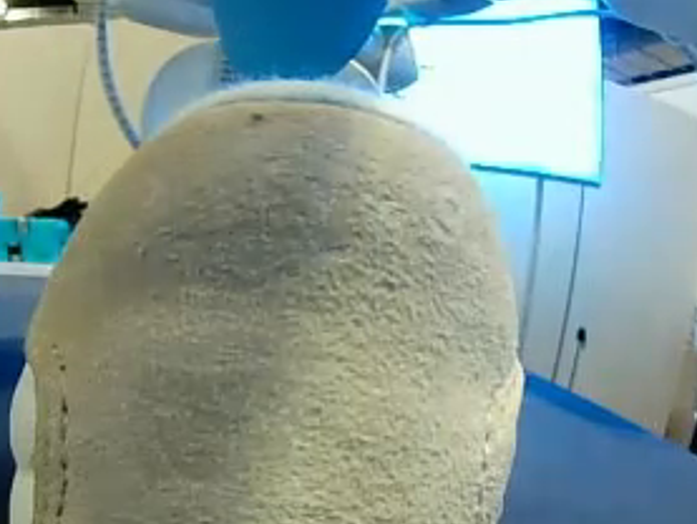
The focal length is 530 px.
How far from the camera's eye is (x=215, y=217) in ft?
0.239

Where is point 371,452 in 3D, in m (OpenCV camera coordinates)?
(0.004, 0.025, 0.068)

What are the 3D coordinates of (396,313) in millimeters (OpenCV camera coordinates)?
(7, 7, 76)

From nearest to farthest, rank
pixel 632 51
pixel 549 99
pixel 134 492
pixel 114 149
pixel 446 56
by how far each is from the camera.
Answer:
pixel 134 492, pixel 549 99, pixel 446 56, pixel 114 149, pixel 632 51

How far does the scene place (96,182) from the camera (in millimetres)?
2259

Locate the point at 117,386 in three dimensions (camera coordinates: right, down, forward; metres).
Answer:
(-0.031, 0.017, 0.066)

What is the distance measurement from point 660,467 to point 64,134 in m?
2.590

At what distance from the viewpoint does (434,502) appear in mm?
70

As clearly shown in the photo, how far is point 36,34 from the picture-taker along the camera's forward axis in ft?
7.254

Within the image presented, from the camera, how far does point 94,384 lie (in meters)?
0.066

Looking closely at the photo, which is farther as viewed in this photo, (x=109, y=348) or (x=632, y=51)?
(x=632, y=51)

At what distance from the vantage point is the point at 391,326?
7.5 cm

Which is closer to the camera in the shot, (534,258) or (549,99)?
(549,99)

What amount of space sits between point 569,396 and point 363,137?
47.6 centimetres

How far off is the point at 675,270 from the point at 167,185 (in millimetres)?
2999

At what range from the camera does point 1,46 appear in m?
2.186

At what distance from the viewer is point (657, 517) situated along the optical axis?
229mm

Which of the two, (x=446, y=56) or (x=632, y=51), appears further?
(x=632, y=51)

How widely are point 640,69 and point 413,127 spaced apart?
145.68 inches

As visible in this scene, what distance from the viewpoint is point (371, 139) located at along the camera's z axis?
0.081m

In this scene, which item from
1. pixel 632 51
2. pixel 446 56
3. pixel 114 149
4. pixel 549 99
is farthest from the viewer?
pixel 632 51

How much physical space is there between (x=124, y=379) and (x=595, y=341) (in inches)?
106.79

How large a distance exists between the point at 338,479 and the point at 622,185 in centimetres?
277.8
